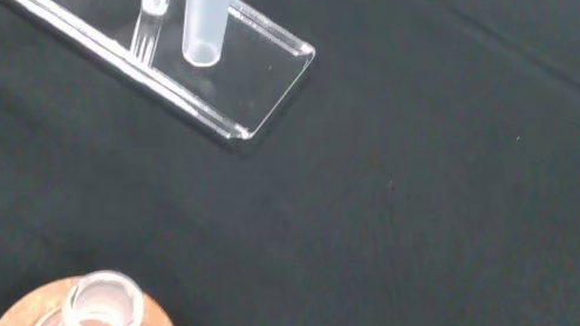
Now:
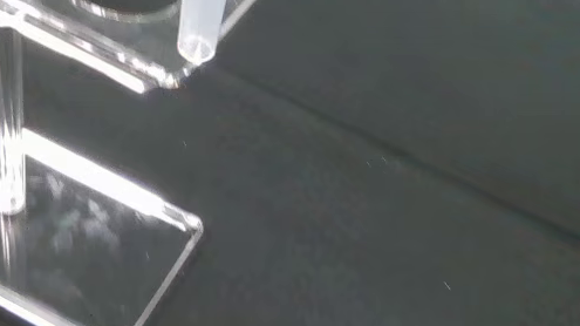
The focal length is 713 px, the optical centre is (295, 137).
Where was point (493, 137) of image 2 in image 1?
[564, 26]
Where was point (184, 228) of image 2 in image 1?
[298, 52]
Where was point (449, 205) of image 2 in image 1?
[524, 74]
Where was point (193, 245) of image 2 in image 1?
[306, 66]
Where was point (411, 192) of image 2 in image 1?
[491, 59]
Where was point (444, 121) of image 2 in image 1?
[522, 5]
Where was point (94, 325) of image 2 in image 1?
[228, 113]
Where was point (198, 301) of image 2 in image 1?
[312, 112]
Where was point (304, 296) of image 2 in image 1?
[399, 123]
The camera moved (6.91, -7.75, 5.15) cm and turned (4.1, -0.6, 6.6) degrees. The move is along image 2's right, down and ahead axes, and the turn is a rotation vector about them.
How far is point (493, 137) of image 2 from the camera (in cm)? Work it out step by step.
Match in image 1: (564, 26)
Lens distortion: small
Without the rotation = (564, 26) rotated by (-4.1, 0.6, -6.6) degrees = (558, 47)
Shift in y = 47 − 137 = -90 px
Pixels from centre = 47 − 137 = -90 px
Depth = (focal length × move down − pixels from centre × move ahead) / shift = (713 × (-7.75) − (-90) × 5.15) / (-90) = (-5525.75 − (-463.5)) / (-90) = -5062.25 / (-90) = 56.2 cm
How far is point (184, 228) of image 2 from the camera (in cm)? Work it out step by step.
Match in image 1: (298, 52)
Lens distortion: small
Without the rotation = (298, 52) rotated by (-4.1, 0.6, -6.6) degrees = (299, 103)
Shift in y = 103 − 228 = -125 px
Pixels from centre = 103 − 137 = -34 px
Depth = (focal length × move down − pixels from centre × move ahead) / shift = (713 × (-7.75) − (-34) × 5.15) / (-125) = (-5525.75 − (-175.1)) / (-125) = -5350.65 / (-125) = 42.8 cm
